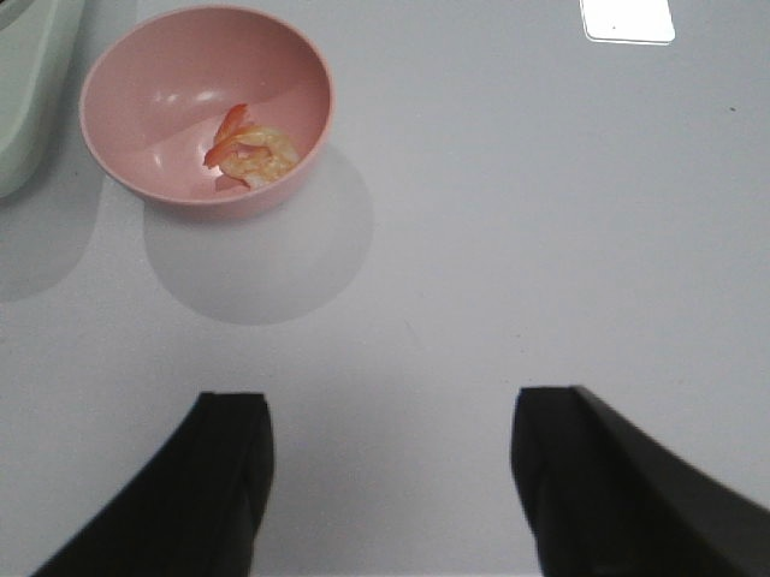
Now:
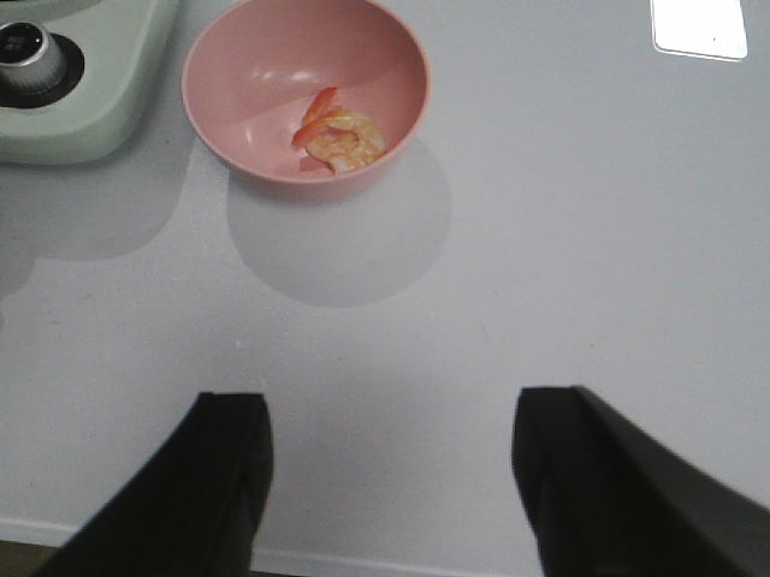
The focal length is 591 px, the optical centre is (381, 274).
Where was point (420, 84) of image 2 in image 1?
[325, 95]
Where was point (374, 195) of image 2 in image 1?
[295, 208]
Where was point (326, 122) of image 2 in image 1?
[237, 139]
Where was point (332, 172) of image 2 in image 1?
[248, 188]
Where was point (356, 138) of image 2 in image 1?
[269, 153]
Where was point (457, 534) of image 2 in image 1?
[404, 536]
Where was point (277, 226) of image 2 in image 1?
[198, 249]
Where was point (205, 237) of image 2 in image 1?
[123, 268]
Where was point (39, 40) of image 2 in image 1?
out of view
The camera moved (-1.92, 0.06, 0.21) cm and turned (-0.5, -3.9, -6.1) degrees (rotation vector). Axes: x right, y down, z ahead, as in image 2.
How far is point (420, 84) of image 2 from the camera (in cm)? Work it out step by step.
Same point in image 1: (325, 95)
Lens distortion: small
Corrected for the turn = (325, 95) rotated by (0.5, 3.9, 6.1) degrees = (385, 87)
Parallax in x = 385 - 420 = -35 px
Pixels from centre = 385 - 381 = 4 px
Depth = (focal length * move right - pixels from centre * move ahead) / parallax = (591 * (-1.92) - 4 * 0.21) / (-35) = (-1134.72 - 0.84) / (-35) = -1135.56 / (-35) = 32.4 cm
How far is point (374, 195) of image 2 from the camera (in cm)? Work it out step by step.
Same point in image 1: (295, 208)
Lens distortion: small
Corrected for the turn = (295, 208) rotated by (0.5, 3.9, 6.1) degrees = (343, 197)
Parallax in x = 343 - 374 = -31 px
Pixels from centre = 343 - 381 = -38 px
Depth = (focal length * move right - pixels from centre * move ahead) / parallax = (591 * (-1.92) - (-38) * 0.21) / (-31) = (-1134.72 - (-7.98)) / (-31) = -1126.74 / (-31) = 36.3 cm
